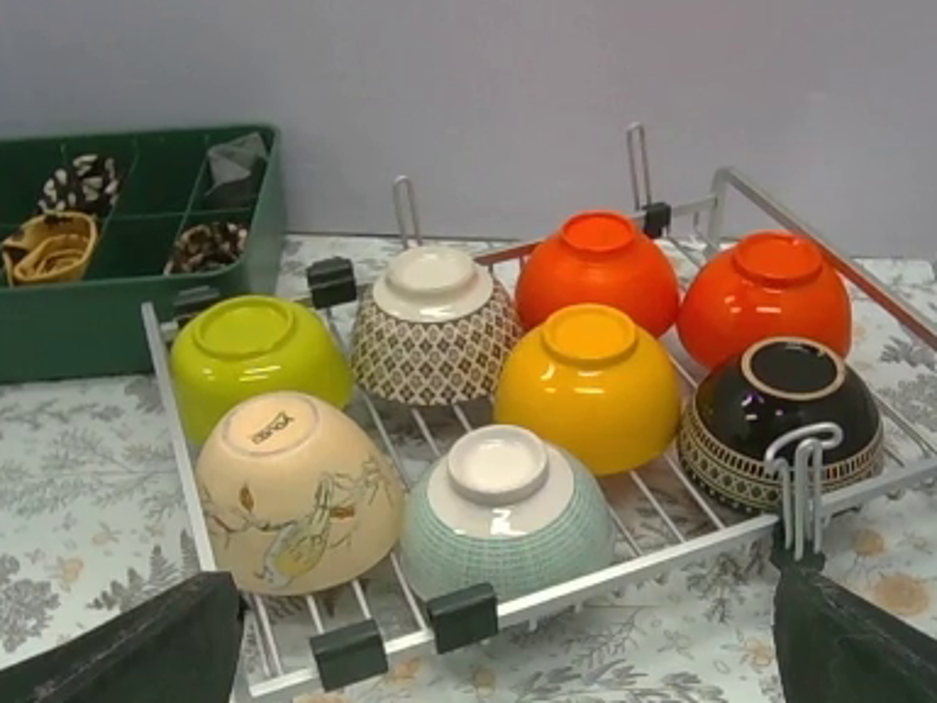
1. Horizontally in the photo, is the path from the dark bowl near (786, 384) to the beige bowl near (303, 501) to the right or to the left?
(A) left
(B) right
A
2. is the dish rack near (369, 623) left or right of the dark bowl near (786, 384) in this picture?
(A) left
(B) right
A
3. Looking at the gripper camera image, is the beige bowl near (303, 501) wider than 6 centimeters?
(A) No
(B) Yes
B
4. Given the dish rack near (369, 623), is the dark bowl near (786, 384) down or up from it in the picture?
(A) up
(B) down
A
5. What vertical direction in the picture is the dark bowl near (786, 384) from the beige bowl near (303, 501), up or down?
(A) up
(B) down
A
